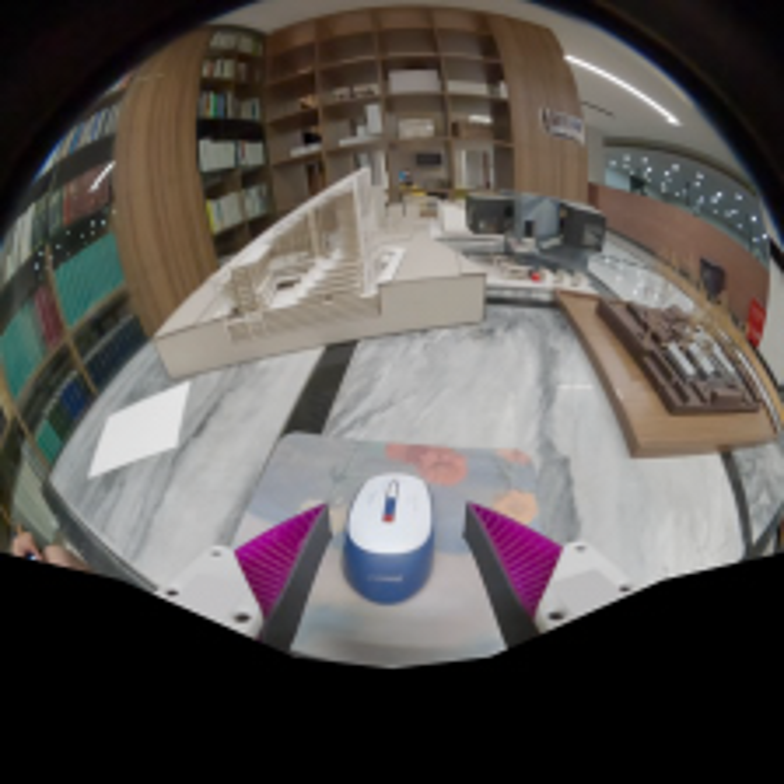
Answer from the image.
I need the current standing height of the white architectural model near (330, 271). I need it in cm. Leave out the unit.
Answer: 21.7
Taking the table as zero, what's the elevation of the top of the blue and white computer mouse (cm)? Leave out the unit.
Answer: 4.0
